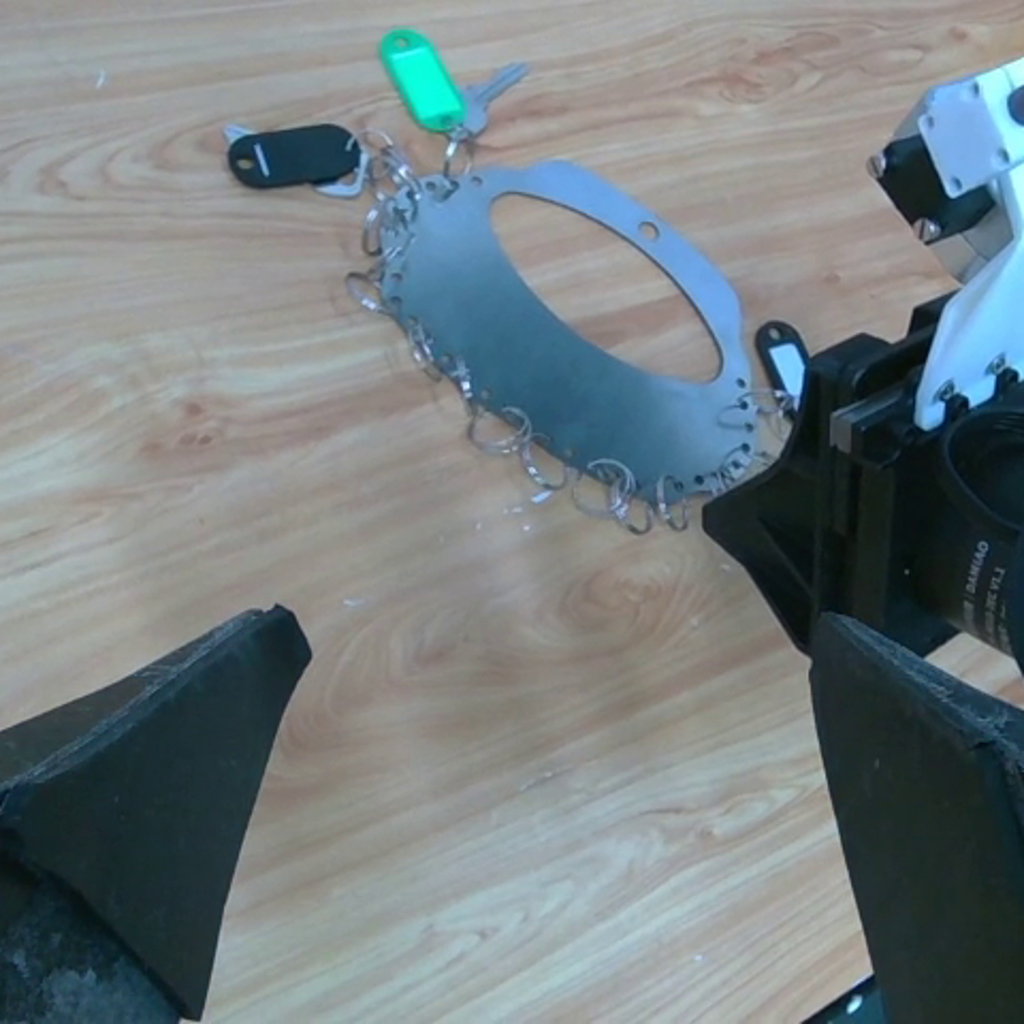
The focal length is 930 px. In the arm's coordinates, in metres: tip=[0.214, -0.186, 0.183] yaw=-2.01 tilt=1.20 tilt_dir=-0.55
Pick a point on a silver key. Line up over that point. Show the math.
Silver key: at (476, 94)
Going straight down, the gripper lands at: (395, 715)
Error right in the picture ≈ 0.017 m
Error up in the picture ≈ 0.249 m
Picture right, in the arm's axes = (cos(yaw), sin(yaw)) = (cos(-2.01), sin(-2.01)) = (-0.425, -0.905)
Picture up, in the arm's axes = (-sin(yaw), cos(yaw)) = (0.905, -0.425)
Move = error right * picture right + error up * picture up = 0.017 * (-0.425, -0.905) + 0.249 * (0.905, -0.425) = (0.218, -0.121) m
Target = tip + move = (0.214, -0.186) + (0.218, -0.121) = (0.432, -0.307) m
Distance to move = sqrt(0.218^2 + (-0.121)^2) = 0.249 m
Lined up before the move (within 0.02 m)? 0.249 >= 0.02, so no
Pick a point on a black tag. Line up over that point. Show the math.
Black tag: at (306, 154)
Going straight down, the gripper lands at: (395, 715)
Error right in the picture ≈ -0.047 m
Error up in the picture ≈ 0.202 m
Picture right, in the arm's axes = (cos(yaw), sin(yaw)) = (cos(-2.01), sin(-2.01)) = (-0.425, -0.905)
Picture up, in the arm's axes = (-sin(yaw), cos(yaw)) = (0.905, -0.425)
Move = error right * picture right + error up * picture up = -0.047 * (-0.425, -0.905) + 0.202 * (0.905, -0.425) = (0.203, -0.043) m
Target = tip + move = (0.214, -0.186) + (0.203, -0.043) = (0.417, -0.229) m
Distance to move = sqrt(0.203^2 + (-0.043)^2) = 0.208 m
Lined up before the move (within 0.02 m)? 0.208 >= 0.02, so no
